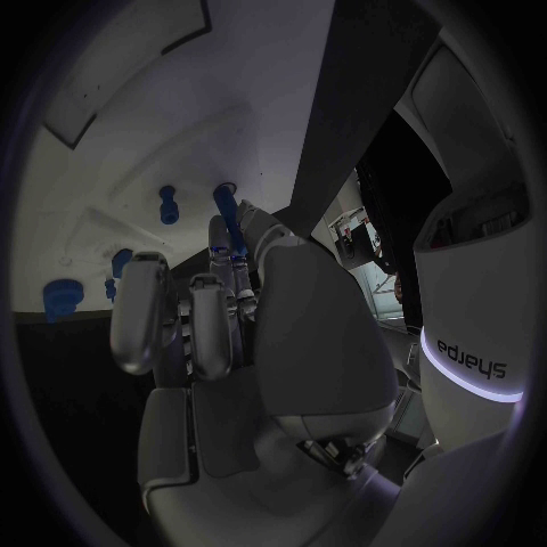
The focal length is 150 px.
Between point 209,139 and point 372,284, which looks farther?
point 372,284

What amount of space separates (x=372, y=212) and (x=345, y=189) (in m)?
0.33

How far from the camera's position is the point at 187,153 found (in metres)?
0.08

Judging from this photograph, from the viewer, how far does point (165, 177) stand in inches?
3.27

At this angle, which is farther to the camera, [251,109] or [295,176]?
[295,176]

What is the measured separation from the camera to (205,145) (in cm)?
8.1

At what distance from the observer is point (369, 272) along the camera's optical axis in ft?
11.47

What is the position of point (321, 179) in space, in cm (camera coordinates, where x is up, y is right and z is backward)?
(11.3, 7.9, -20.8)

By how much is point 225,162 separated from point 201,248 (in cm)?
14.5

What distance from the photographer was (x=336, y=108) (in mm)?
97

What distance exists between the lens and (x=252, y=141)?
98 mm

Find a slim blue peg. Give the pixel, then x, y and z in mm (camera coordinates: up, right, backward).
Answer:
[228, 210], at (44, -37, -129)

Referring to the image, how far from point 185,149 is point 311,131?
0.11m

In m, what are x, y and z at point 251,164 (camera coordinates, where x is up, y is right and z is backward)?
(0.074, -0.016, -0.119)

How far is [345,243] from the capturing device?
1.60 m

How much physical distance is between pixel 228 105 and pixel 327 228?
5.280 ft

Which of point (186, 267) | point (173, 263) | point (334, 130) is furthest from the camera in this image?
point (186, 267)

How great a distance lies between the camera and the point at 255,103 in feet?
0.24
